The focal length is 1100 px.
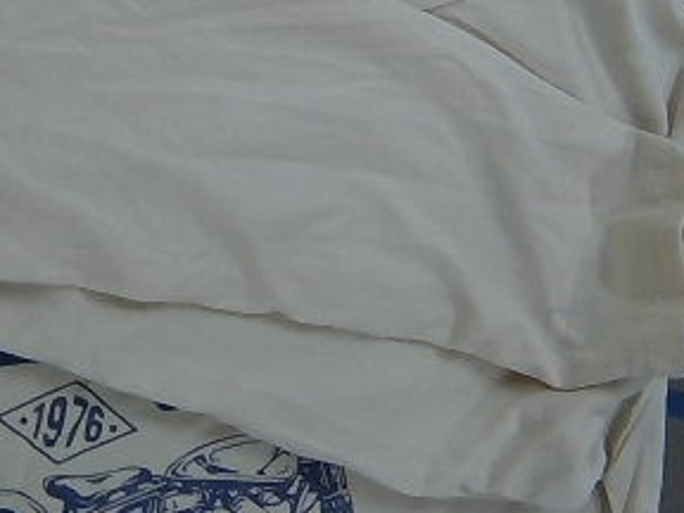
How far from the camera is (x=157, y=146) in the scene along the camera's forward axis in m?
0.329

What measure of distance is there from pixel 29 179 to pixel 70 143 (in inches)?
0.62

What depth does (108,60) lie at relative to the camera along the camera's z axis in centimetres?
32.2

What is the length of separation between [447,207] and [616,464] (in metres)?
0.113

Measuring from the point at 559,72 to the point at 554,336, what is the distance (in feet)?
0.322

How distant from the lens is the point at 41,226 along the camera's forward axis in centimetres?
31.1

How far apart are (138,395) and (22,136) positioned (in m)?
0.082

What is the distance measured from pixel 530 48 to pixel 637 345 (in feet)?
0.369

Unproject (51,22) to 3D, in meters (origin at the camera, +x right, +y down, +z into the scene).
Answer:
(-0.084, -0.068, 0.314)

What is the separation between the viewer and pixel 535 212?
0.396 metres

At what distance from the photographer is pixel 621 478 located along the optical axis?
40.8cm

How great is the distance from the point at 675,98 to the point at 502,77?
84 mm

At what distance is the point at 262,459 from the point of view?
1.140 feet

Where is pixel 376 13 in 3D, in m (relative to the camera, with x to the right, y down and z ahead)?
(0.012, -0.082, 0.368)

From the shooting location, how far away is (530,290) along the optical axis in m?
0.391

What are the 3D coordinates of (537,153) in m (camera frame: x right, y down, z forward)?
(0.071, -0.037, 0.399)

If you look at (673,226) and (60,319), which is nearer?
(60,319)

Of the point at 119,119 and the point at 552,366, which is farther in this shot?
the point at 552,366

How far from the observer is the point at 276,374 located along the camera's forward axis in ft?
1.130

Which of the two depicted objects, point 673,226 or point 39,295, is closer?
point 39,295

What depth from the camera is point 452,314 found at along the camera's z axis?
0.376m

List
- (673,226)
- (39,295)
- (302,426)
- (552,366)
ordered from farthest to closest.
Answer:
1. (673,226)
2. (552,366)
3. (302,426)
4. (39,295)

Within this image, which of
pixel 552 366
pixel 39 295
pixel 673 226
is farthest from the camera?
pixel 673 226
